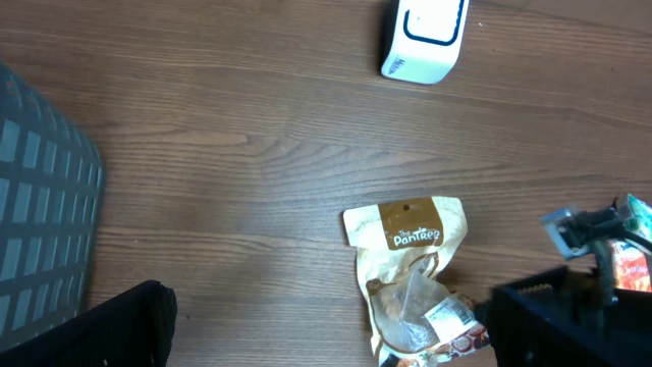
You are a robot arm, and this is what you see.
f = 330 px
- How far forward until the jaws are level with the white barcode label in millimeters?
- 193 mm in the pointing direction.
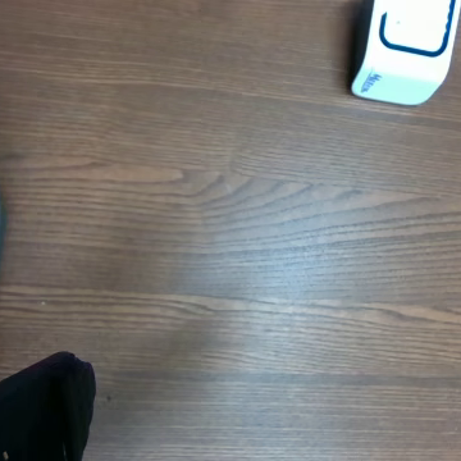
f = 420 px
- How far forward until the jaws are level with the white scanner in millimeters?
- 382 mm in the pointing direction.
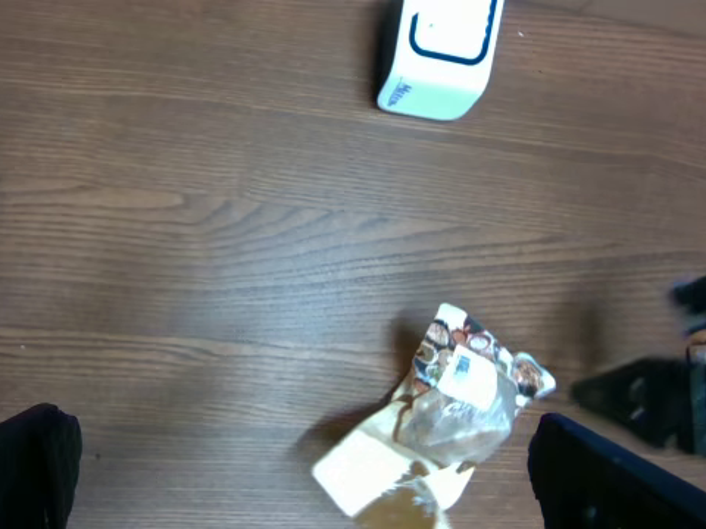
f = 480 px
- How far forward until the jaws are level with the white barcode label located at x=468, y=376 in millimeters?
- 236 mm in the pointing direction.
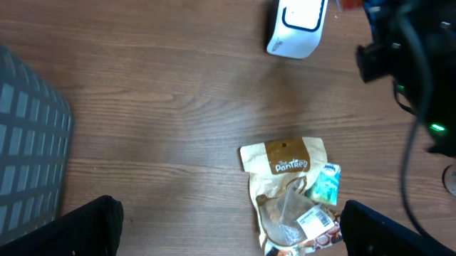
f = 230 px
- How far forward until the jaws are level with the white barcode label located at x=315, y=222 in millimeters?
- 193 mm in the pointing direction.
